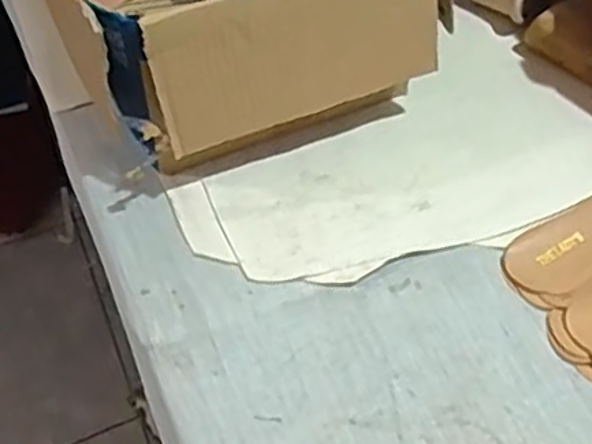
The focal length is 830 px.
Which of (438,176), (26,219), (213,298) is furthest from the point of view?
(26,219)

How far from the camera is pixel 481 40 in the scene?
2.579ft

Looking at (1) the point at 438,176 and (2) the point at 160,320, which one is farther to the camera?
(1) the point at 438,176

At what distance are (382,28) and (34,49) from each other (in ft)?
1.129

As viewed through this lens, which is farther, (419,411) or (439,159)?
(439,159)

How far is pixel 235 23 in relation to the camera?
0.577 metres

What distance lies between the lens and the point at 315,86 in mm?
634

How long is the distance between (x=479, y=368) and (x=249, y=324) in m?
0.170

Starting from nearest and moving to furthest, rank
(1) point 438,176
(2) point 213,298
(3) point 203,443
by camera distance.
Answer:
(3) point 203,443 → (2) point 213,298 → (1) point 438,176

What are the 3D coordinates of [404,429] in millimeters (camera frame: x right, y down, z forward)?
(75, 142, 592)

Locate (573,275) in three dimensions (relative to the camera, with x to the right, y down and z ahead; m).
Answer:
(0.216, 0.041, 0.648)

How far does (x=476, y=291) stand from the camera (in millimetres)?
645

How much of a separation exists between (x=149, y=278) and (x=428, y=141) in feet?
0.867

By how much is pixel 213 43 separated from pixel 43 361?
3.232 ft

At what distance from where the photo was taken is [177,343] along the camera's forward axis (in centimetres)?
61.5

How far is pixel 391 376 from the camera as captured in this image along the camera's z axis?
0.611m

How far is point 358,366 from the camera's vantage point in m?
0.614

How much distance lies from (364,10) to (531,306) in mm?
258

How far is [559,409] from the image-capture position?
597 mm

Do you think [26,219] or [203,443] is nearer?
[203,443]

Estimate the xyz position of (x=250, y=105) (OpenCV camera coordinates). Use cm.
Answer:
(-3.4, -8.8, 62.4)

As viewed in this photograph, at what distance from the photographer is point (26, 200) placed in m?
1.515

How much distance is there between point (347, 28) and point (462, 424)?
0.295 m
